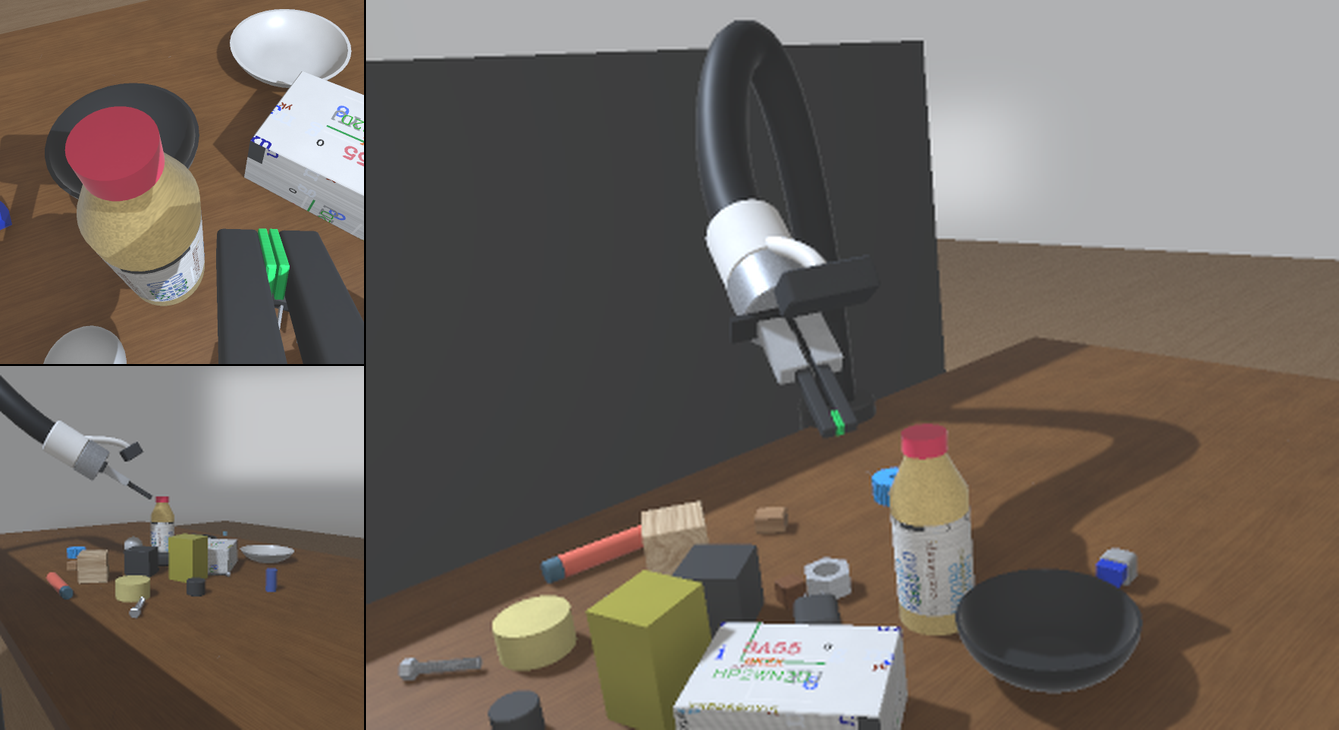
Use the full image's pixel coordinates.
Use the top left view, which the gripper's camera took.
Question: How far from the camera would you say the bottle located at (137,205) is?
Answer: Close to 0.111 m.

Question: If I'm looking through this camera, how far away is the bowl located at (289,46)?
Answer: Maybe 0.322 m.

Question: How far is the spot at pixel (54,11) beyond the spot at pixel (10,297) as seen from the camera?
Answer: 1.334 m, approximately.

Question: Q: distance between the box located at (350,160) and the bottle located at (137,205)?
Answer: About 0.149 m.

Question: Q: distance between the spot at pixel (272,36) and the bowl located at (289,46)?
Answer: Roughly 0.021 m in a straight line.

